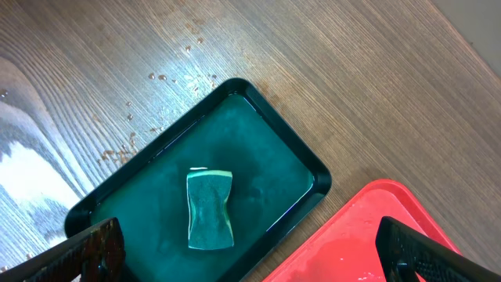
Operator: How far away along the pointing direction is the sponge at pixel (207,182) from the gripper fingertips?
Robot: 177 mm
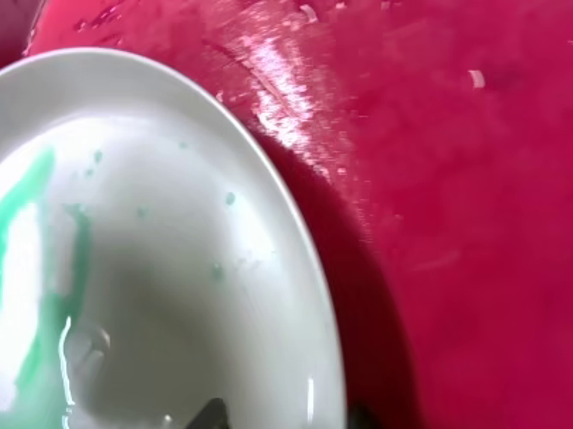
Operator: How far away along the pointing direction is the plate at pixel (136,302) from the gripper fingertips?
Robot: 40 mm
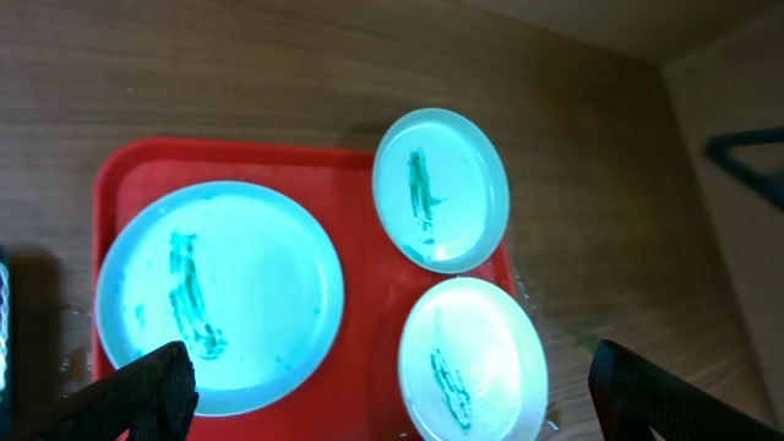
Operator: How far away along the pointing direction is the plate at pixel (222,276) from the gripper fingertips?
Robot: 208 mm
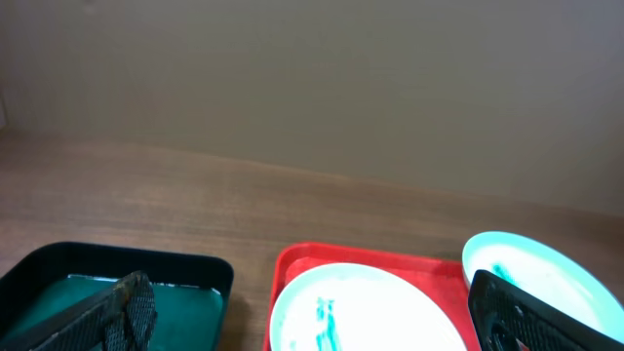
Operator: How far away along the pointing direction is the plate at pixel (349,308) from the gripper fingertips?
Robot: 171 mm
